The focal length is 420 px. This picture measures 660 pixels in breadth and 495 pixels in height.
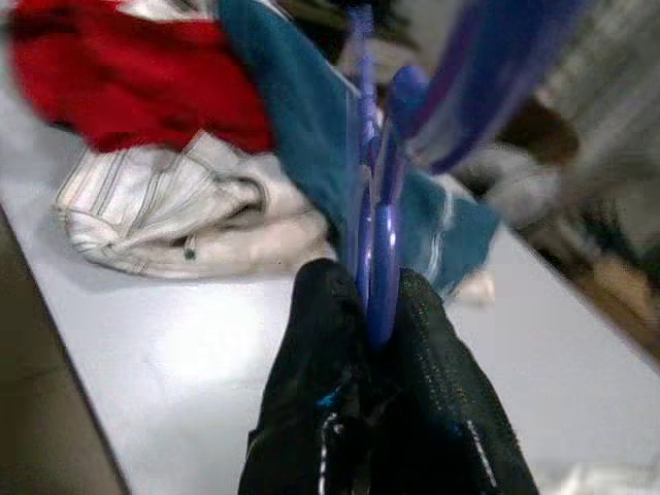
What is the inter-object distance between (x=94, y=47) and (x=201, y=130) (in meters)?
0.103

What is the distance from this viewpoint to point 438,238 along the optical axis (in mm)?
432

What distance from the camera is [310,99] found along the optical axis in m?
0.380

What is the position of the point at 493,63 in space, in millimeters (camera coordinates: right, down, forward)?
(18, -21, 48)

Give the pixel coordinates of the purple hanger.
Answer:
[373,222]

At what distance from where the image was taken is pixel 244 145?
1.225 feet

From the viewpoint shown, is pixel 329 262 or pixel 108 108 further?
pixel 108 108

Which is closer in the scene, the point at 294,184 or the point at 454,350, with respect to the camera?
the point at 454,350

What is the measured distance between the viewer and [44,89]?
13.12 inches

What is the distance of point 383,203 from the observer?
6.8cm

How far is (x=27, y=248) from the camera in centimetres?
27.5

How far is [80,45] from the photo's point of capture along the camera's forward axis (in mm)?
344

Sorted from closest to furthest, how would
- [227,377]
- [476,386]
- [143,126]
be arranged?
[476,386], [227,377], [143,126]

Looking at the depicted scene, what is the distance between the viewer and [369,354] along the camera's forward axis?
2.67 inches

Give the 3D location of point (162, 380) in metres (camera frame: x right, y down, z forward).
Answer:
(-0.107, 0.083, 0.262)

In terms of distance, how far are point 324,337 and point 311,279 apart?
16 millimetres

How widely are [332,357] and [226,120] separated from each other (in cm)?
34.9

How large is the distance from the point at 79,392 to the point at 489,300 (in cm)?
38.8
